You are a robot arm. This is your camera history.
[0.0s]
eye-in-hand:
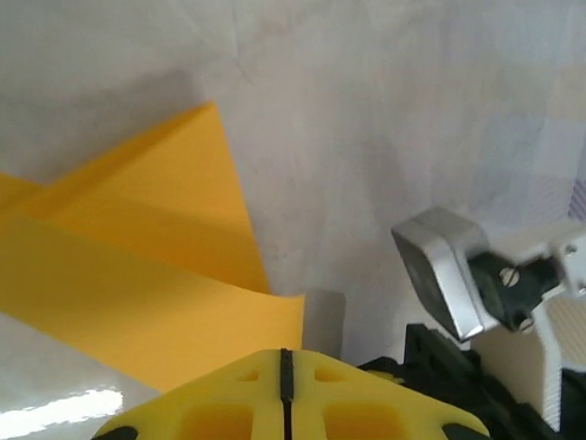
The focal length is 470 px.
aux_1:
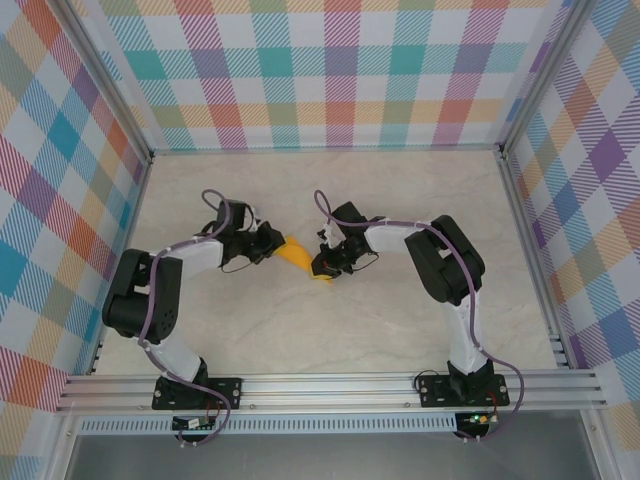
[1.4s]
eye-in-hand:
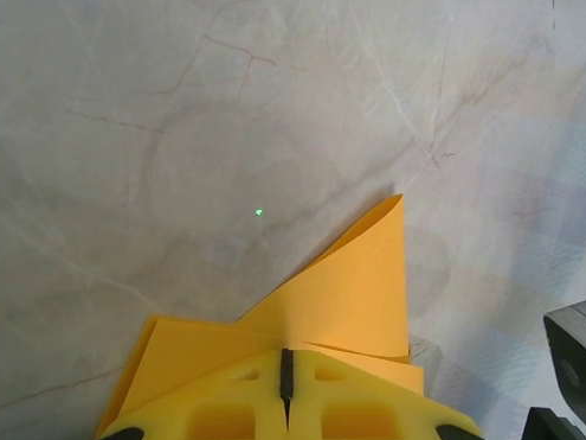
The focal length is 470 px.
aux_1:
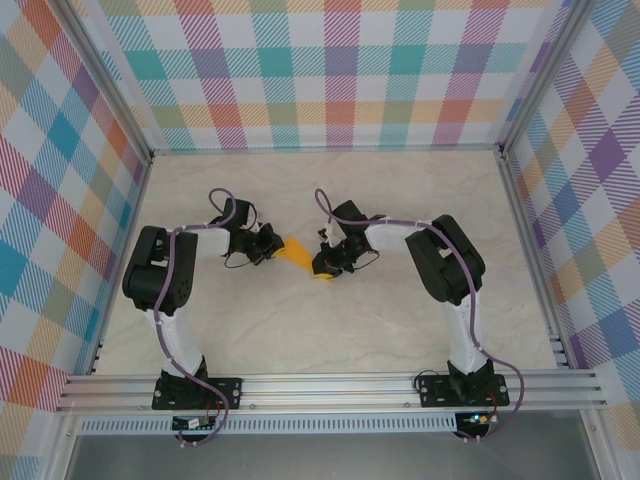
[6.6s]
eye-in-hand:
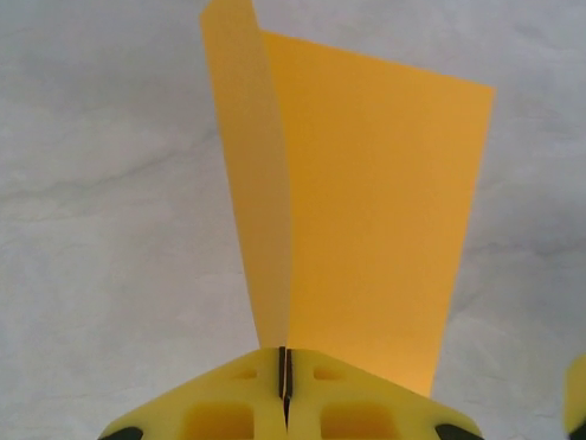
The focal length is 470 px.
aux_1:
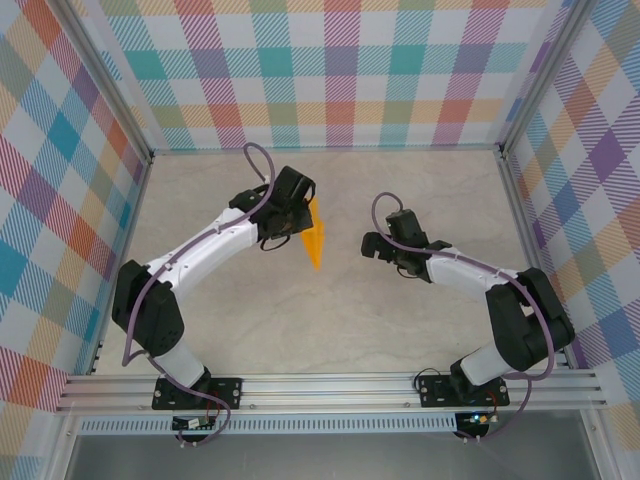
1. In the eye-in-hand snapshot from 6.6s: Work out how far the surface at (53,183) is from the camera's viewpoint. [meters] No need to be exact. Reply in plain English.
0.24 m or so.
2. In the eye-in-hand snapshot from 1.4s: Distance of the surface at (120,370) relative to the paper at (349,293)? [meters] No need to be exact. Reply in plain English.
About 0.05 m.
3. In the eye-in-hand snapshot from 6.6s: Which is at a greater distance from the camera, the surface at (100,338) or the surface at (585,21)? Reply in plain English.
The more distant is the surface at (585,21).
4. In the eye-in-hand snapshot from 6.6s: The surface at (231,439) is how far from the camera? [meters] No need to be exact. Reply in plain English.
Maybe 0.07 m.
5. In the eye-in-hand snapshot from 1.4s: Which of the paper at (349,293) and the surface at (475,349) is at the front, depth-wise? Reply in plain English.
Should be the paper at (349,293).
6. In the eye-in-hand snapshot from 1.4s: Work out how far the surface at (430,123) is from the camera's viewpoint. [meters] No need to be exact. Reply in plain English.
Somewhere near 0.11 m.
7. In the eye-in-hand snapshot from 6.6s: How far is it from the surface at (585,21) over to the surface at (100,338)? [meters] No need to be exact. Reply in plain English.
roughly 0.39 m
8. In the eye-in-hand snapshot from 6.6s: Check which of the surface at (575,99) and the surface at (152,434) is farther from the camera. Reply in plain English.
Looks like the surface at (575,99).
